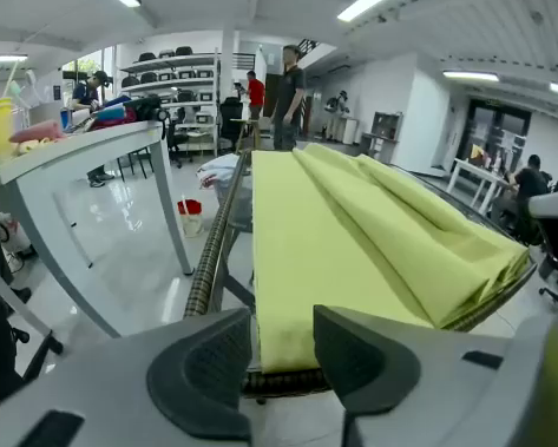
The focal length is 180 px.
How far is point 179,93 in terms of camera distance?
8.164 feet

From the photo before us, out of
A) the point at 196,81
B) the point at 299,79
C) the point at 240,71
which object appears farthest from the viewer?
the point at 240,71

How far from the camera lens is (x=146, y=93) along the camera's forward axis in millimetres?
2427

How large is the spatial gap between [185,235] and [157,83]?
10.164 feet

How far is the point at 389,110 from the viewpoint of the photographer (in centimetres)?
322.8

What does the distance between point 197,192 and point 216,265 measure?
186.3cm

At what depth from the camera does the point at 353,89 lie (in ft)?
13.72

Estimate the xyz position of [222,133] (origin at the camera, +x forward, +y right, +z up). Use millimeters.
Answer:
(3006, -1050, 1664)

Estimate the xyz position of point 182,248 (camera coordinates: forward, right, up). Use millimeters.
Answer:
(790, -465, -119)

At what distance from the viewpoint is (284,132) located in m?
1.77

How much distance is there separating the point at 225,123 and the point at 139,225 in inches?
100.45

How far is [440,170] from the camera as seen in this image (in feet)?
12.38

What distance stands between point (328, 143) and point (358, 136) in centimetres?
108.2

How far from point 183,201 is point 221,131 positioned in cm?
255.0

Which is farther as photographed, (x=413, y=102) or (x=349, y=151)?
(x=349, y=151)

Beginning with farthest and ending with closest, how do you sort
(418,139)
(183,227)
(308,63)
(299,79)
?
(308,63)
(418,139)
(299,79)
(183,227)

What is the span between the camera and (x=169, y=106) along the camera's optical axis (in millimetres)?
2542

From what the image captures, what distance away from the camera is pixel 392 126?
10.570 feet

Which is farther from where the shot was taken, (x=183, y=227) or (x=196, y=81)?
(x=196, y=81)

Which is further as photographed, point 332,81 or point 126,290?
point 332,81

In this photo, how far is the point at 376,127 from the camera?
11.995 ft

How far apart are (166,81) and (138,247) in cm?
302.5

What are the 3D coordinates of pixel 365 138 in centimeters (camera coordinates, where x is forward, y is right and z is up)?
(387.2, 211.9, 210.0)
